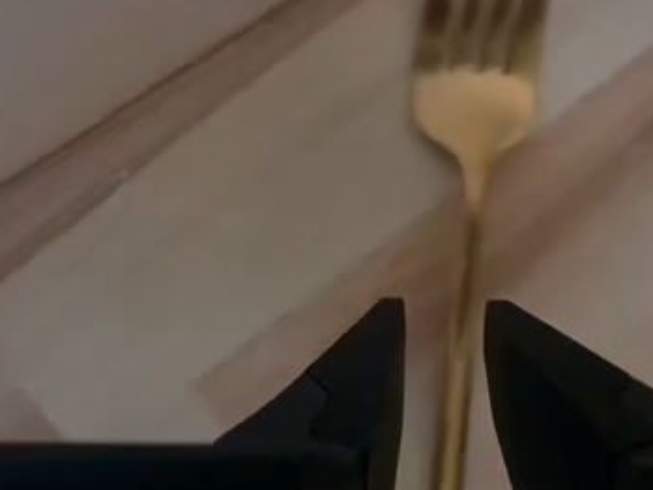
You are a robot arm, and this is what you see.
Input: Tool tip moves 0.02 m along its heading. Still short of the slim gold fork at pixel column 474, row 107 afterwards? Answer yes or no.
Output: yes
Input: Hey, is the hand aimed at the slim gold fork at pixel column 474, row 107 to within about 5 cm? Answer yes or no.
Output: yes
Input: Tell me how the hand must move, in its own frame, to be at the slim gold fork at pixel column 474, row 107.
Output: right 0.006 m / up 0.035 m / forward 0.032 m
